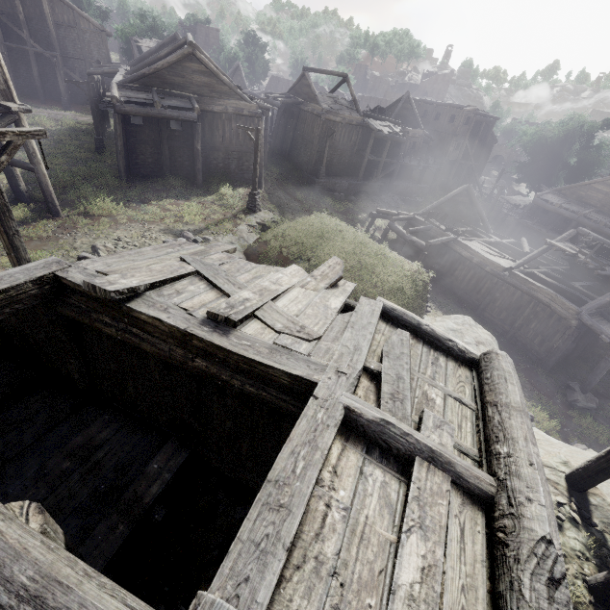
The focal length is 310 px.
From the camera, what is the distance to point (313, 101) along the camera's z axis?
31014mm

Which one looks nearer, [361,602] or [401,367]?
[361,602]

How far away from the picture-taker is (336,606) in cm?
224

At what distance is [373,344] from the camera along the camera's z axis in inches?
178

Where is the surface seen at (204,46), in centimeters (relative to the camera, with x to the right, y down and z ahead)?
(-1883, -4837, 5772)

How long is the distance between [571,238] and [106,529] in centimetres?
2787

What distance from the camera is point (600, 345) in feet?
70.9

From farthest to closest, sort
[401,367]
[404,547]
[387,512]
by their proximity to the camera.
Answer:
[401,367], [387,512], [404,547]

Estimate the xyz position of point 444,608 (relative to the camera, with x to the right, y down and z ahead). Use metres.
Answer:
(1.08, 2.36, 2.40)

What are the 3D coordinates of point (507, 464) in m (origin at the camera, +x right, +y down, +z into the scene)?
(2.15, 1.69, 3.26)

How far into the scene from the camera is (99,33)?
36.4 metres

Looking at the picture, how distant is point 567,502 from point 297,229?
1521 cm

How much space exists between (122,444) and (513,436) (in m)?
6.26

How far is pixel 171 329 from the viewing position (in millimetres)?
4048

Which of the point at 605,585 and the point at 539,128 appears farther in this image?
the point at 539,128

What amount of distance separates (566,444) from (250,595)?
11520 mm

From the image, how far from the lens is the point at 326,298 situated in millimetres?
5565

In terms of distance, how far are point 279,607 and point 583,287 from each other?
27261 mm

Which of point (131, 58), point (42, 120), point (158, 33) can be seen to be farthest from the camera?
point (158, 33)

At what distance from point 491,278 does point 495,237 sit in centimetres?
838

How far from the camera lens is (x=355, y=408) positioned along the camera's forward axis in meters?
3.35

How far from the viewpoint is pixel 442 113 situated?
3892 cm

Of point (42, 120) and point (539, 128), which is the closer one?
point (42, 120)
